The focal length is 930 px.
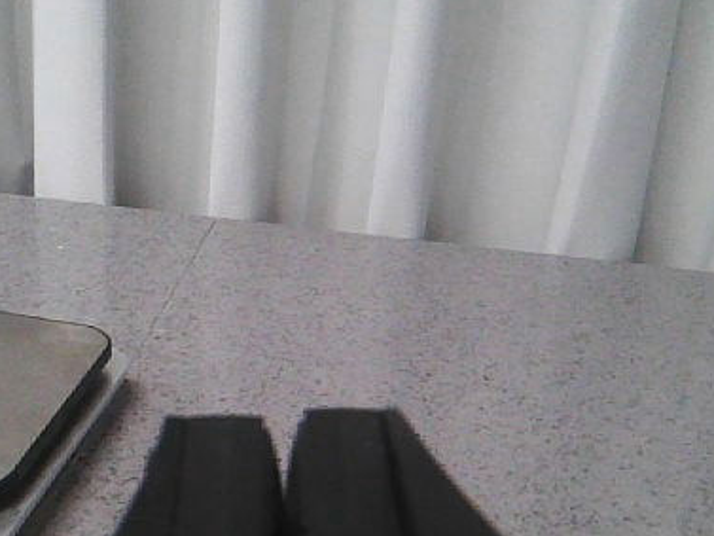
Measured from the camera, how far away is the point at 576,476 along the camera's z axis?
47.2 centimetres

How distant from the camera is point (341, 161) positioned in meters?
0.749

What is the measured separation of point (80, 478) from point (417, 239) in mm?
387

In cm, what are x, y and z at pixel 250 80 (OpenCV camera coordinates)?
(-8.0, -14.3, 70.0)

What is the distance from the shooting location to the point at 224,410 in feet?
1.592

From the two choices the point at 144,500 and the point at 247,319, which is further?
the point at 247,319

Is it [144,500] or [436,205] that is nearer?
[144,500]

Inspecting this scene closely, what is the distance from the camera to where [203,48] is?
712 mm

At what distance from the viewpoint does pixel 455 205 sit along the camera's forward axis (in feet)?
2.499

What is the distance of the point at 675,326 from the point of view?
643 mm

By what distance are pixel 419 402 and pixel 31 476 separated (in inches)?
8.54

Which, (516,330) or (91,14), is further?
(91,14)

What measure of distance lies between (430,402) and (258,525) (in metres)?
0.438

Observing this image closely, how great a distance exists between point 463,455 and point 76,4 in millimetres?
442

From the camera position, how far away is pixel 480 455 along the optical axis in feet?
1.570

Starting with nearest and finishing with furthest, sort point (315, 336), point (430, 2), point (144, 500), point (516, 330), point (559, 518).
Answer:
point (144, 500) → point (559, 518) → point (315, 336) → point (516, 330) → point (430, 2)

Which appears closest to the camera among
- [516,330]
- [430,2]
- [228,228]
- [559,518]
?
[559,518]

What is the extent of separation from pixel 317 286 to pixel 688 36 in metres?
0.329

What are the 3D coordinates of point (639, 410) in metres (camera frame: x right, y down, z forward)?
(0.154, 0.077, 0.538)

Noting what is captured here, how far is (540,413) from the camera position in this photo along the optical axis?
0.522 m

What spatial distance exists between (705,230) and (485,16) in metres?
0.237

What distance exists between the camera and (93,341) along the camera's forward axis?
46.2 cm

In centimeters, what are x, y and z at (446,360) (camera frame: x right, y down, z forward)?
(5.2, 5.5, 56.4)
